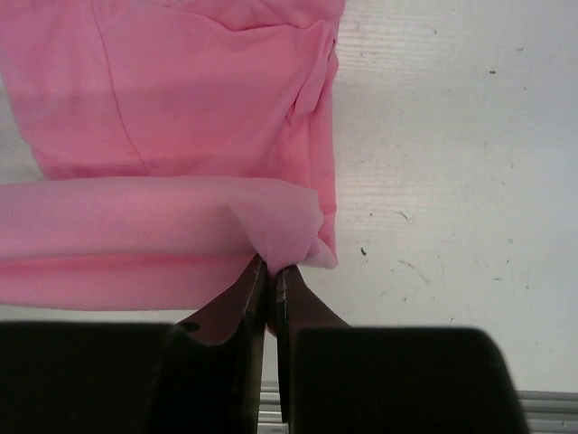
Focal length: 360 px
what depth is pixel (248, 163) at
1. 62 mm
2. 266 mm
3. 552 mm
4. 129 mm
2
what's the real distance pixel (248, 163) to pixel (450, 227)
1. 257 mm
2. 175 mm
2
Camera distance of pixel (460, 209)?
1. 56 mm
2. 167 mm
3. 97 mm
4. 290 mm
4
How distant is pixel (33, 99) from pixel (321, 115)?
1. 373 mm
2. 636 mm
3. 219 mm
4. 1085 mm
3
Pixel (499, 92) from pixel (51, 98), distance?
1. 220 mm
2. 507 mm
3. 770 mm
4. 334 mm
4
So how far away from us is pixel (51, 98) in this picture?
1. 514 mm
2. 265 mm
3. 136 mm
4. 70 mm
2
